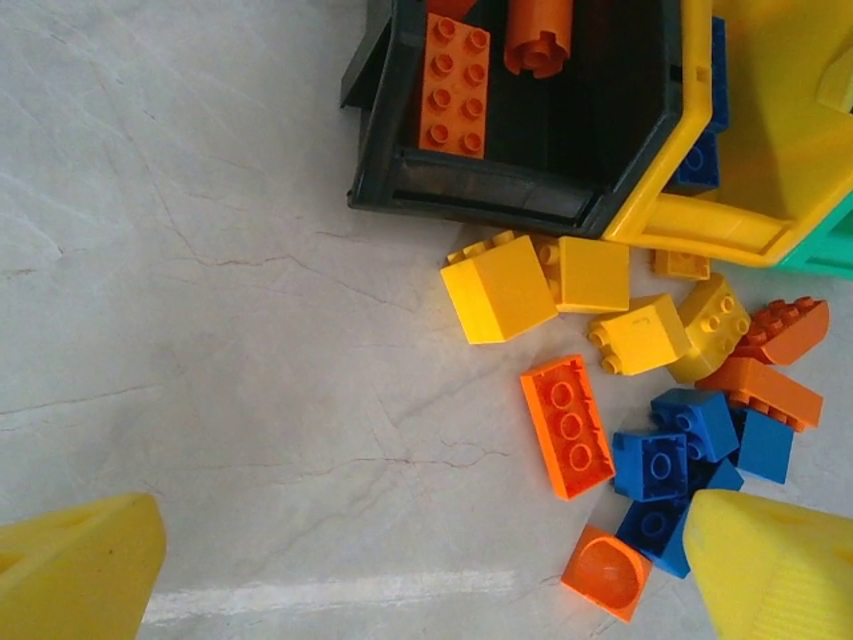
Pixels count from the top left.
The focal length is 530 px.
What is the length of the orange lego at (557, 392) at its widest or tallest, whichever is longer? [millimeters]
65 mm
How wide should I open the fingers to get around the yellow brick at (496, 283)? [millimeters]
42 mm
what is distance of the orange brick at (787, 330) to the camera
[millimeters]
289 mm
